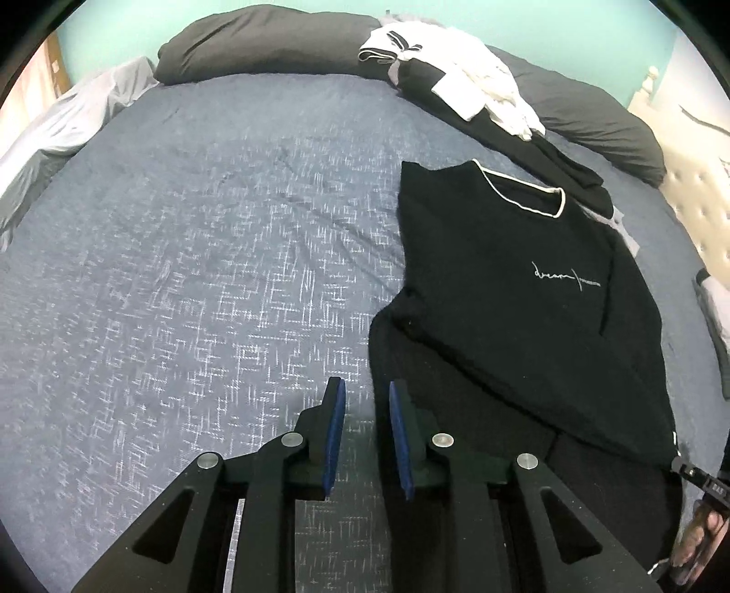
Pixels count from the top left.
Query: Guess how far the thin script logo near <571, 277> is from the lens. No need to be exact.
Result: About 27 cm.
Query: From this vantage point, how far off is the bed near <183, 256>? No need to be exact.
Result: About 22 cm.
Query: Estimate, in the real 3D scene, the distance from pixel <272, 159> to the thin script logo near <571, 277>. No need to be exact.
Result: About 40 cm.
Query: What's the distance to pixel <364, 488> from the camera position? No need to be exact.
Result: About 16 cm.
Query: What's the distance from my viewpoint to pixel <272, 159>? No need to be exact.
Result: About 31 cm.
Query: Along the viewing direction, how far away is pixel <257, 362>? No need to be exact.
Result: About 19 cm.
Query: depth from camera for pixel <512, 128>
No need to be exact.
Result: About 43 cm.
